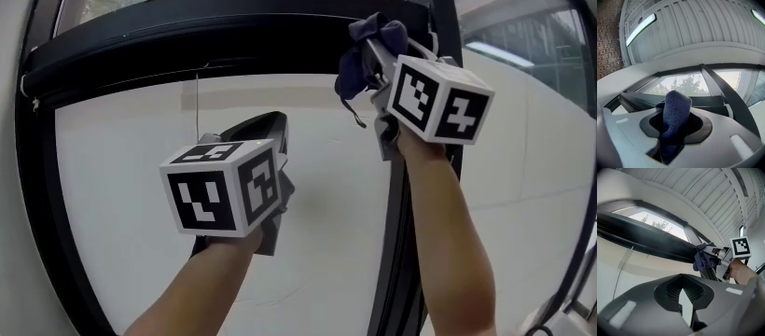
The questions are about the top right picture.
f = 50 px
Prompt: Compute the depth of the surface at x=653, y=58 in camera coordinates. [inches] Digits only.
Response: 39.7

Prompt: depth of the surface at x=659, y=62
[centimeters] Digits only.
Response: 97.4

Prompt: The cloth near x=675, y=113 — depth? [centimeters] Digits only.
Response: 7.1

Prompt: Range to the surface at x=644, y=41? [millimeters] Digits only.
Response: 971

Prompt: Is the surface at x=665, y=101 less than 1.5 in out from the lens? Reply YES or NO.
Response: NO

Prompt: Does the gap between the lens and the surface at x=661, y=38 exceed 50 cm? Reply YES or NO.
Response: YES

